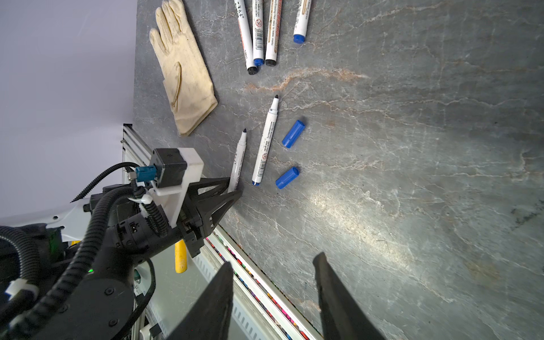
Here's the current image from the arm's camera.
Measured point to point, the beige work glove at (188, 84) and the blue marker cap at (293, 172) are 275 mm apart.
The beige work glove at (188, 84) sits 368 mm from the camera.
